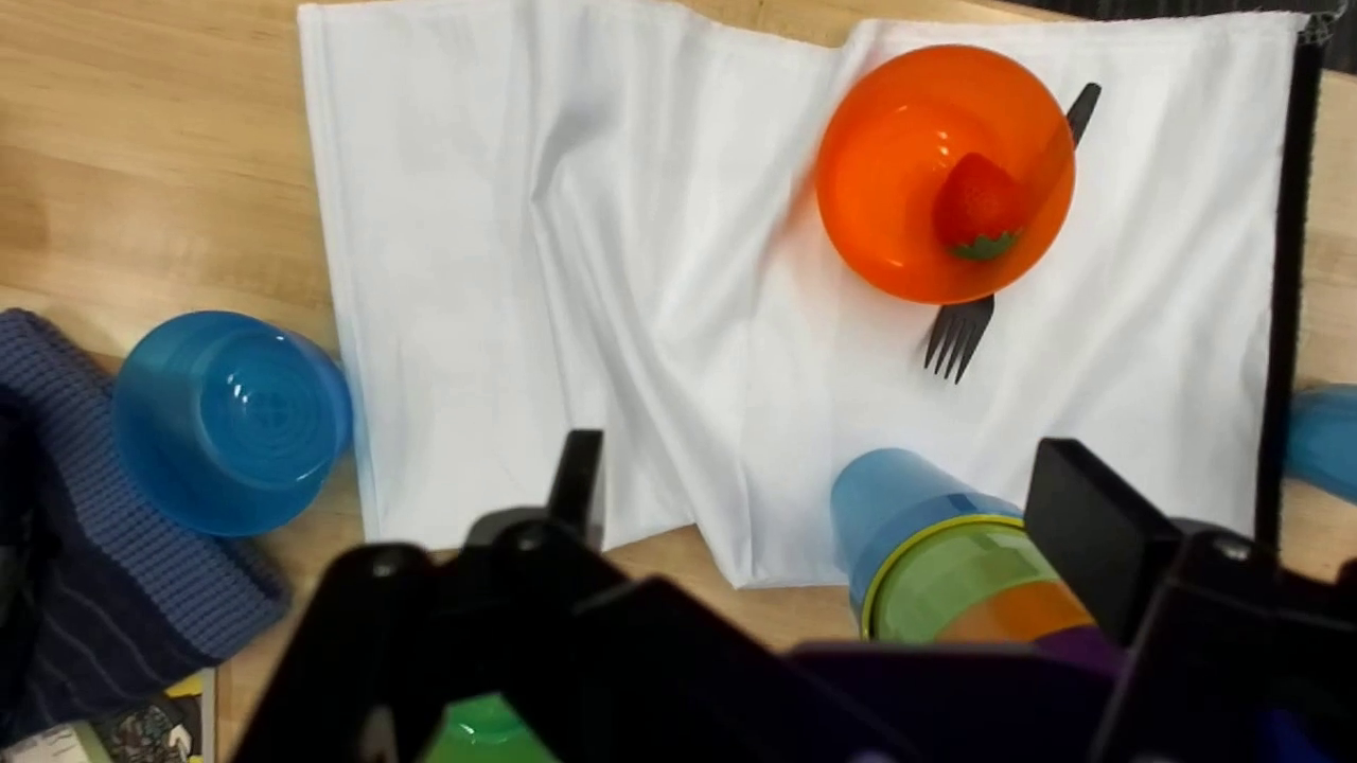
<question>To drop the strawberry seen at [977, 208] out of the shot soonest, which way should the camera pan, left or right?</question>
<answer>left</answer>
<question>Suppose the translucent blue bowl seen at [233, 411] gets the label 'smaller item' and the strawberry seen at [977, 208] gets 'larger item'. Is that labeling mistaken?</question>
<answer>yes</answer>
<question>Scanning sideways across the image, starting from which edge, left or right, would the strawberry seen at [977, 208] turn up sooner?</question>
<answer>right</answer>
<question>Suppose the image is mirrored across its vertical midline. Is the translucent blue bowl seen at [233, 411] then left or right of centre?</question>
<answer>right</answer>
